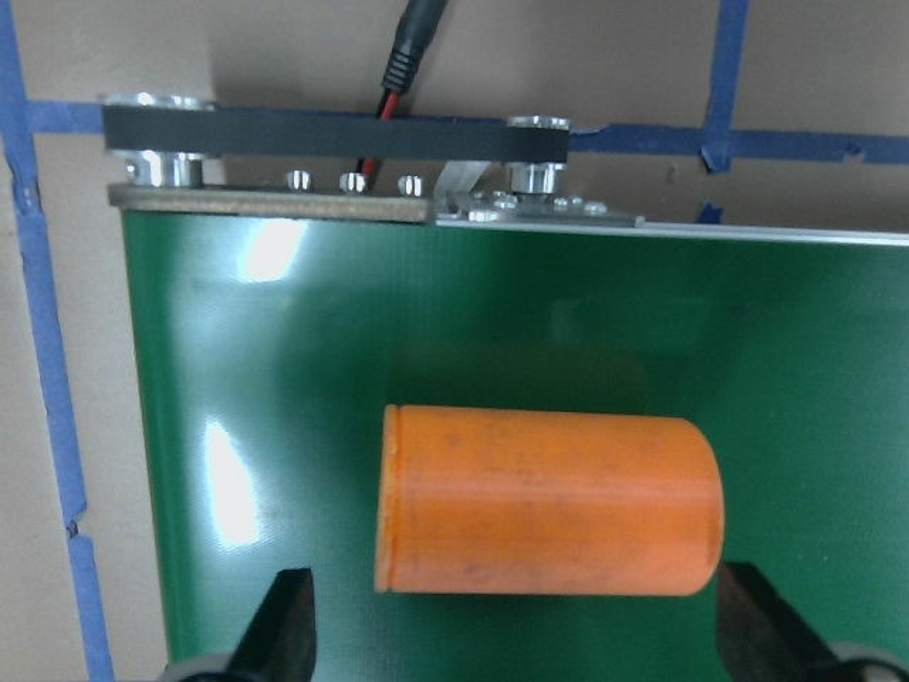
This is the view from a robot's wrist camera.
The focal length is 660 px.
hand move to the smooth orange plastic cylinder	left by 0 centimetres, up by 2 centimetres, back by 0 centimetres
